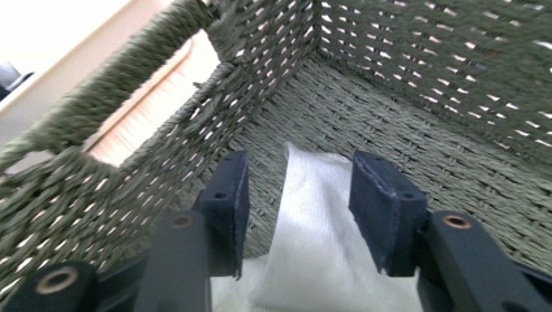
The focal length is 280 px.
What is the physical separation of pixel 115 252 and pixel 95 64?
132 mm

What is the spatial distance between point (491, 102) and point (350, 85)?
90mm

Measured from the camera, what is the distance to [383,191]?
0.079 meters

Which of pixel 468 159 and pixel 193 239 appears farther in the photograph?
pixel 468 159

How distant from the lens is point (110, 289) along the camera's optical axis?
6.2 centimetres

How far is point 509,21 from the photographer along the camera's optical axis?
130 millimetres

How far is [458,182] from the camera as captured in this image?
0.582 feet

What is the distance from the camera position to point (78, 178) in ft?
0.417

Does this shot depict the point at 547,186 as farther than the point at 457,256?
Yes

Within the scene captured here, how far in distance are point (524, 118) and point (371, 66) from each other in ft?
0.321

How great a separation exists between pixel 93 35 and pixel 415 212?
0.717ft

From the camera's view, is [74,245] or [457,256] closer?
[457,256]

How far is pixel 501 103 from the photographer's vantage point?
0.163m

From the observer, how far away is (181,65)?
25.8 centimetres

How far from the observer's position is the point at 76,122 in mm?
112

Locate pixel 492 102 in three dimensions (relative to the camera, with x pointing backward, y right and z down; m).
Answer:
(-0.167, 0.129, -0.031)

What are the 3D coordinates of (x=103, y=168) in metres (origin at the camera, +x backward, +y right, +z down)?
(-0.135, -0.082, 0.006)

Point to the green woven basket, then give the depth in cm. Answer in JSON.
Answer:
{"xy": [417, 72], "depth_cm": 18.7}
